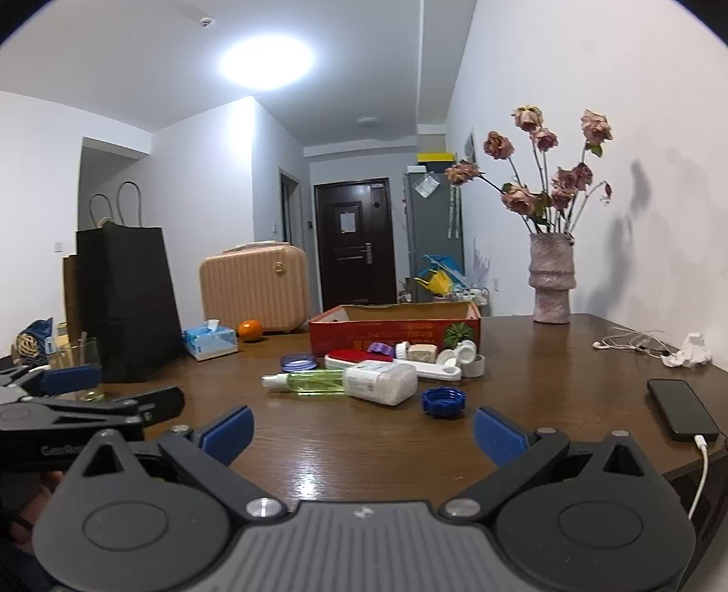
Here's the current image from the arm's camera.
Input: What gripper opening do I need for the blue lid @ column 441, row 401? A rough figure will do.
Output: 5 centimeters.
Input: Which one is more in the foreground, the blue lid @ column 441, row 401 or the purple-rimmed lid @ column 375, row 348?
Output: The blue lid.
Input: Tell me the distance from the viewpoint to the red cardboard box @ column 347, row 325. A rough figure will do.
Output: 64 centimeters.
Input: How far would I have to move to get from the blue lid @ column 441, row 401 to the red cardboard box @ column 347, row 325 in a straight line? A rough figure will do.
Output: 30 centimeters.
